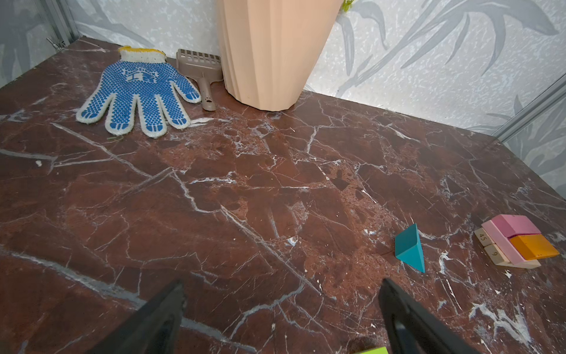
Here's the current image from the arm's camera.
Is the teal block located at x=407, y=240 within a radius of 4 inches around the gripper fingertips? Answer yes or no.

No

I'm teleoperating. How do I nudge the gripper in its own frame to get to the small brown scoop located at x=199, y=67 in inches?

5.9 inches left / 3.6 inches up / 14.1 inches forward

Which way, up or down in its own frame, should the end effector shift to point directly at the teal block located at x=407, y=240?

Down

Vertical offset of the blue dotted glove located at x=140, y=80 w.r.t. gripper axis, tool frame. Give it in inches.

2.9 inches up

